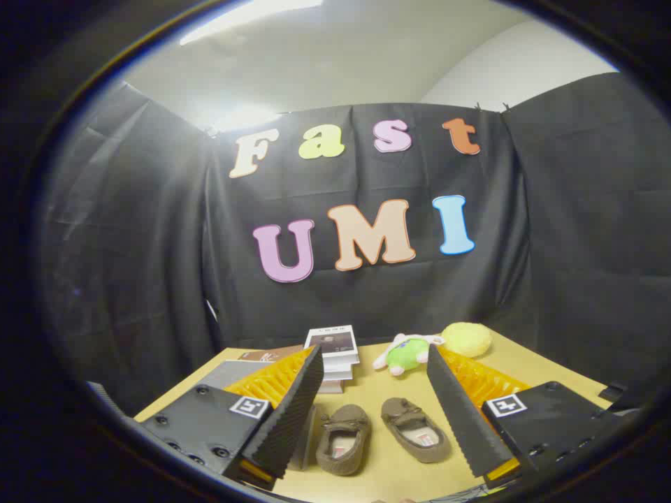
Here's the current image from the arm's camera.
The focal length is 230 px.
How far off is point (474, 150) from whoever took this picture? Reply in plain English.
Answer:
98.9 cm from the camera.
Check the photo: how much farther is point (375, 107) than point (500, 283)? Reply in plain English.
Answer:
Just about 19.7 cm.
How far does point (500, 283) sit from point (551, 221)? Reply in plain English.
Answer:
Approximately 47.0 cm.
